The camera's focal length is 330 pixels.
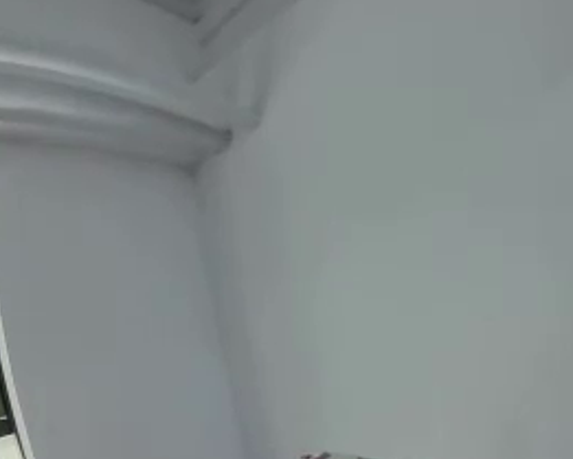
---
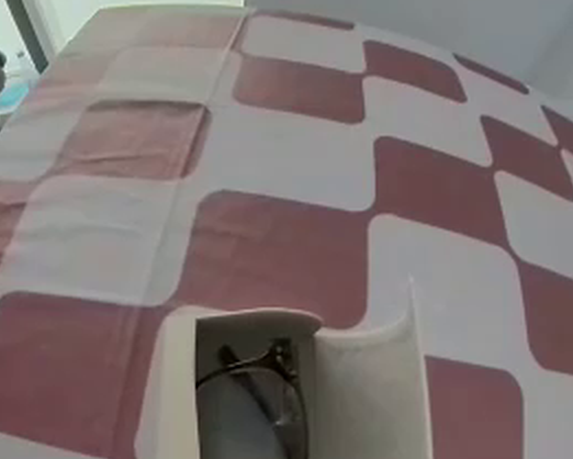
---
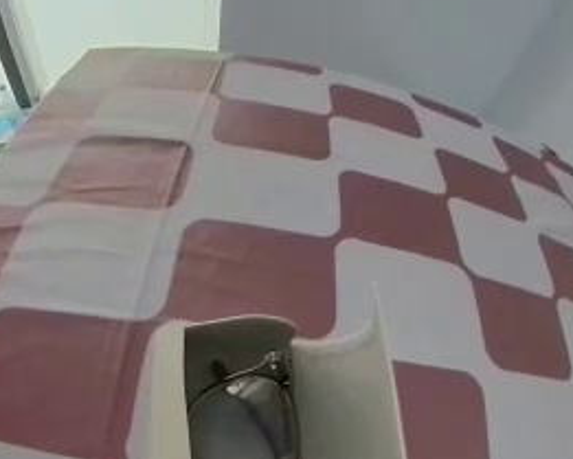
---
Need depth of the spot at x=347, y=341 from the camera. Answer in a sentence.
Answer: It's about 15.0 cm away.
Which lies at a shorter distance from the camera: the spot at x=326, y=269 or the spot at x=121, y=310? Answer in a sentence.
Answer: The spot at x=121, y=310 is in front.
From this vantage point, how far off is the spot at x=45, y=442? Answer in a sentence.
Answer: It's roughly 9.7 cm from the lens.
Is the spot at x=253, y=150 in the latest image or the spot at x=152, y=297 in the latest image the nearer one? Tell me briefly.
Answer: The spot at x=152, y=297 in the latest image.
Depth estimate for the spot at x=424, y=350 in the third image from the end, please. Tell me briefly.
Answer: Roughly 107.5 cm from the viewpoint.
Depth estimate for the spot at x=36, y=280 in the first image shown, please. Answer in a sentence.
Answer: The spot at x=36, y=280 in the first image shown sits about 108.1 cm away.
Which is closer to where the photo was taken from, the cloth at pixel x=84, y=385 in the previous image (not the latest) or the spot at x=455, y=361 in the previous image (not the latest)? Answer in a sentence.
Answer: The closer one is the cloth at pixel x=84, y=385 in the previous image (not the latest).
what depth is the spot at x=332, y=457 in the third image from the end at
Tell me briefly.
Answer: Depth: 64.1 cm.
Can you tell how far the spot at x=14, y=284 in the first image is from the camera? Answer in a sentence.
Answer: I'd estimate 100.9 cm.
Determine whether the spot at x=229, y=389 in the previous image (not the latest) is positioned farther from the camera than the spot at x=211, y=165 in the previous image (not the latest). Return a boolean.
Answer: False
